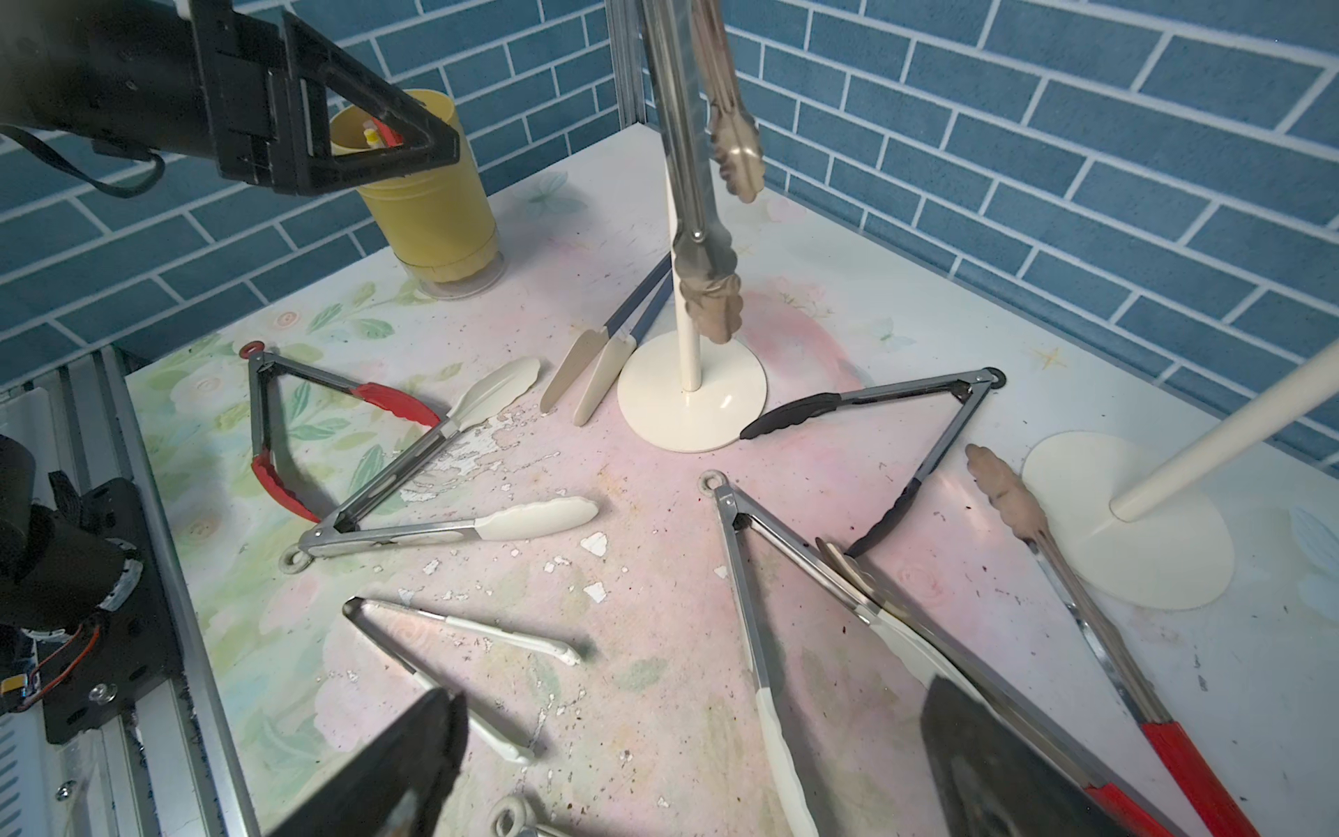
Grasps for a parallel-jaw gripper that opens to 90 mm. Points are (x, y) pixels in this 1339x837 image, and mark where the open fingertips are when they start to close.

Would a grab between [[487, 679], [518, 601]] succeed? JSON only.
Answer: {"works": true}

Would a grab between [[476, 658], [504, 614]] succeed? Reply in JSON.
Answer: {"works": true}

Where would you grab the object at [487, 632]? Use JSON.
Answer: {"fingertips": [[429, 707], [473, 608]]}

